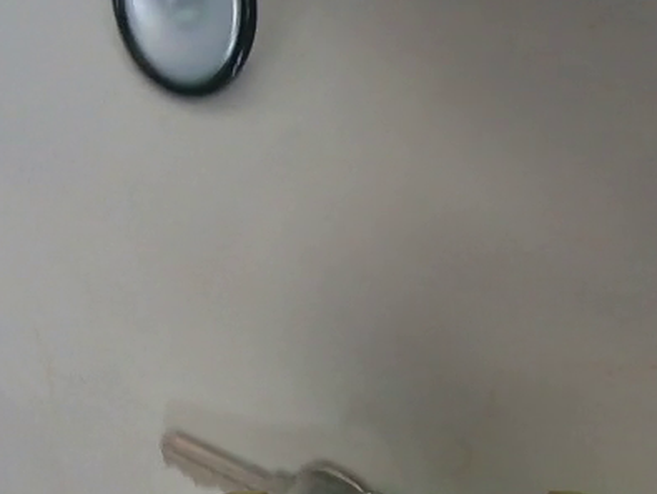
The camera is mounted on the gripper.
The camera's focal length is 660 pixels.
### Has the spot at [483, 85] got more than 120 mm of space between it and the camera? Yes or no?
Yes.

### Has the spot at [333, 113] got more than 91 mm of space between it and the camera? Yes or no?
Yes.

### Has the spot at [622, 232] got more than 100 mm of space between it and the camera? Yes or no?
Yes.

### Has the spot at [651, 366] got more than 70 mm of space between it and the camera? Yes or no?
Yes.

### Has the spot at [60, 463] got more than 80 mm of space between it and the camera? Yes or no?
Yes.

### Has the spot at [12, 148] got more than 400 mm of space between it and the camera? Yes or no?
No.

